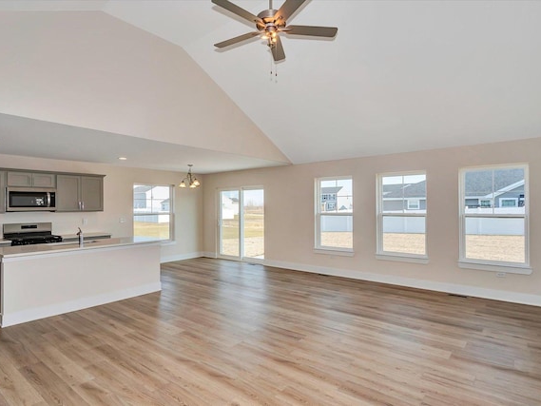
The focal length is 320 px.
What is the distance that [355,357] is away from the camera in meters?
3.07

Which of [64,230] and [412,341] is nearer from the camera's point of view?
[412,341]

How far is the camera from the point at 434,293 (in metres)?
5.30

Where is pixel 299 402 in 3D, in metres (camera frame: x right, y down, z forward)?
(0.21, 1.47, 2.39)

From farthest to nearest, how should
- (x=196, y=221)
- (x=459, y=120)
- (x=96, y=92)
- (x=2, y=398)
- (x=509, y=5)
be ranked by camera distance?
(x=196, y=221), (x=459, y=120), (x=96, y=92), (x=509, y=5), (x=2, y=398)

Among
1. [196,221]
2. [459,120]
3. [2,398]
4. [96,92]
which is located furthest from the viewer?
[196,221]

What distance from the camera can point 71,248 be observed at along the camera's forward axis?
14.3 feet

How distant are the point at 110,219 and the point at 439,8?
6855 mm

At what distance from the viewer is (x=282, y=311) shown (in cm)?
440

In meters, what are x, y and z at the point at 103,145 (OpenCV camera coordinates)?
(-2.52, -0.86, 4.82)

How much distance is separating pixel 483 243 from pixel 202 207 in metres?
6.64

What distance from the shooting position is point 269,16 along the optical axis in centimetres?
239

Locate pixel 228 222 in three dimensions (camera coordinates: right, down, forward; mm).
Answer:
(-1131, 538, 8688)

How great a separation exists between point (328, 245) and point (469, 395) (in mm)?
4386

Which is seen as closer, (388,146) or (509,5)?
(509,5)

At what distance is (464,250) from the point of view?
207 inches

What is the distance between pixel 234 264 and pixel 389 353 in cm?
507

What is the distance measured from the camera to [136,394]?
2481 mm

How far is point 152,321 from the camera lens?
399 cm

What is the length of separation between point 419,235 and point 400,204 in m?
0.62

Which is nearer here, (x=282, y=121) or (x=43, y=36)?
(x=43, y=36)

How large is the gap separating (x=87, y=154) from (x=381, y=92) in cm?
488

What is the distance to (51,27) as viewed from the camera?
3236mm
